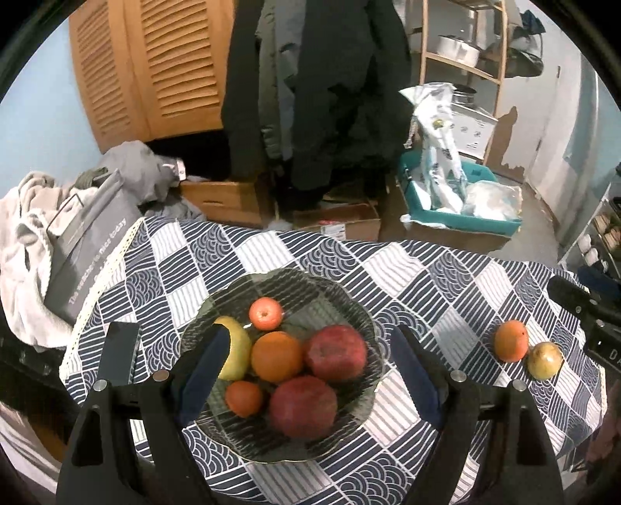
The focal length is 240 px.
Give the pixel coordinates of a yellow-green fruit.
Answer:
[544,359]

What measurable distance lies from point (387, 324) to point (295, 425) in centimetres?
18.0

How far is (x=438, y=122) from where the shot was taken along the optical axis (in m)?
0.409

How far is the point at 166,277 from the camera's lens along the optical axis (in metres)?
0.371

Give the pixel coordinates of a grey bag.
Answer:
(89, 249)

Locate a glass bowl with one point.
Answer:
[349, 307]

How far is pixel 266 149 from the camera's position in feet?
1.832

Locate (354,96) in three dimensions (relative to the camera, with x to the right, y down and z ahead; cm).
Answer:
(10.0, -36.2, 42.2)

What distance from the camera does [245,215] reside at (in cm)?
86.7

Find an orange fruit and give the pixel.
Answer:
[511, 340]

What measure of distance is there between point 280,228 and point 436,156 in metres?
0.623

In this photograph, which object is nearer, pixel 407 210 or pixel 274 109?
pixel 274 109

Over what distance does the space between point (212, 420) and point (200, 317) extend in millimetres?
140

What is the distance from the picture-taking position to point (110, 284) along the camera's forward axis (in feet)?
1.108

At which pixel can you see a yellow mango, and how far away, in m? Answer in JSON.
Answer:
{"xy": [239, 350], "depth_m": 0.255}

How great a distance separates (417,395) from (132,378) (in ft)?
1.241

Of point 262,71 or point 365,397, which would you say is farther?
point 262,71

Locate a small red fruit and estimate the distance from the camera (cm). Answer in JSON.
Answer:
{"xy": [266, 313], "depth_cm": 29.6}

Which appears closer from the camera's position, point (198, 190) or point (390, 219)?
point (390, 219)

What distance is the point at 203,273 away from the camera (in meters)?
0.373

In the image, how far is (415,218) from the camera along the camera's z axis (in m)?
0.510

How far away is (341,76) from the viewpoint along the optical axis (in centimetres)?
37.4

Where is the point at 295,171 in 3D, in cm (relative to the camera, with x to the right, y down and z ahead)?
(-3.1, -21.9, 54.7)
